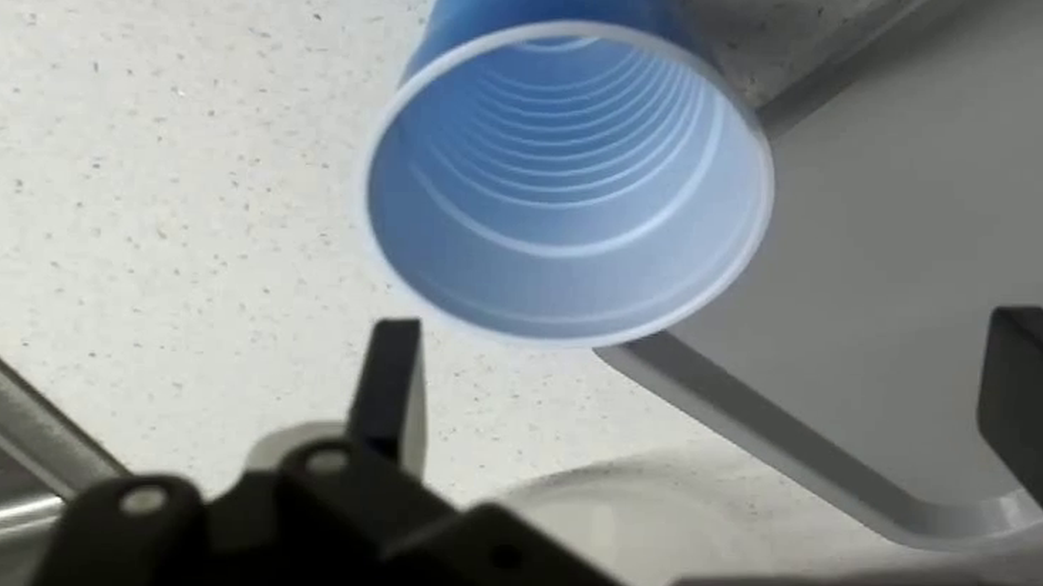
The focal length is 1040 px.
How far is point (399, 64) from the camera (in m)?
0.34
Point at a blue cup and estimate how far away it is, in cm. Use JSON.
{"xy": [572, 154], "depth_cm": 29.1}
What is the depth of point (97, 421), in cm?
47.4
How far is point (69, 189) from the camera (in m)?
0.38
